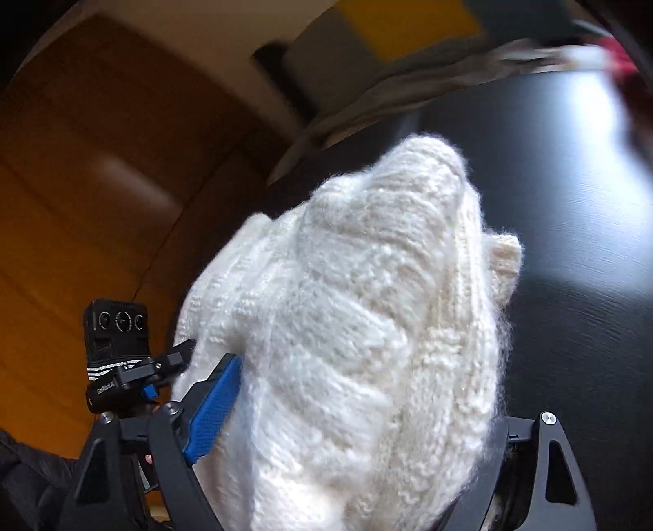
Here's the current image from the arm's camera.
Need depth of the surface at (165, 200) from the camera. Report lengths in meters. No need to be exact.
0.95
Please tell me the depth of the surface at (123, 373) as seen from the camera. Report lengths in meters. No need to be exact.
0.16
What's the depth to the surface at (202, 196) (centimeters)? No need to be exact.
105
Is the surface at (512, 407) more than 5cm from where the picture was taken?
Yes
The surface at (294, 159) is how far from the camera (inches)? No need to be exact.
32
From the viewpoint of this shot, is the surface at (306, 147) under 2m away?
Yes
